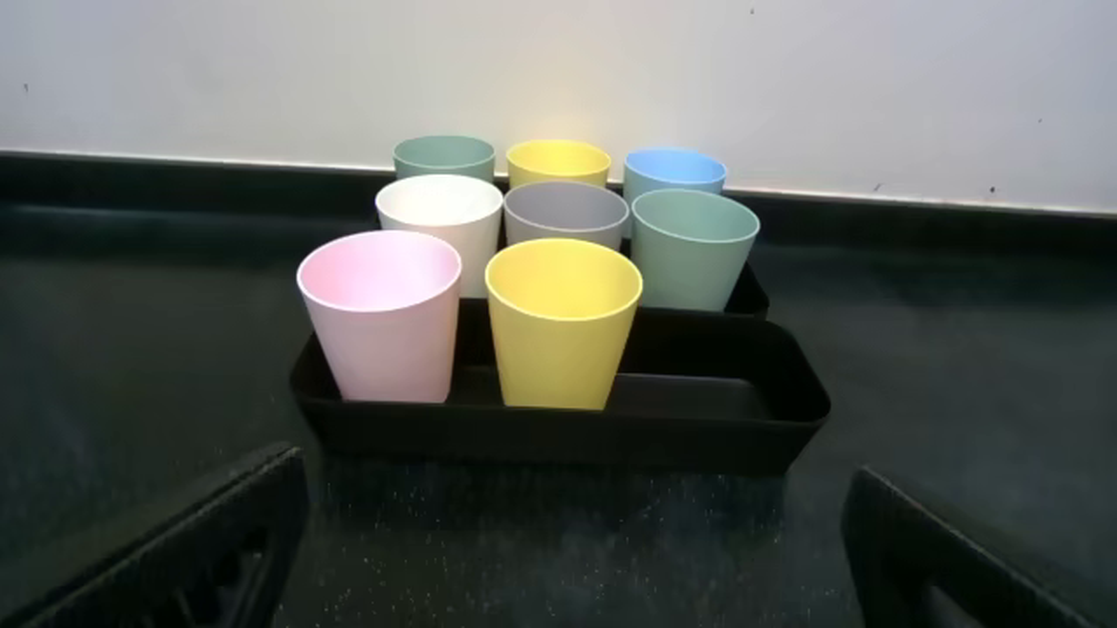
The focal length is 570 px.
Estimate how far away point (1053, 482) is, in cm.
29.2
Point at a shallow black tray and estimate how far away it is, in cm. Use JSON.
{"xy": [719, 402], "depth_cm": 33.7}
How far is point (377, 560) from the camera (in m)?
0.240
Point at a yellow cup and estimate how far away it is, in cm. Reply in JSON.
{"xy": [564, 285], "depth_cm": 30.8}
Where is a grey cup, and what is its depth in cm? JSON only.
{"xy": [571, 210], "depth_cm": 38.6}
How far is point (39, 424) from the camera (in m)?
0.295
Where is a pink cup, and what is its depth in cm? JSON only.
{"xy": [377, 278], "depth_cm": 29.6}
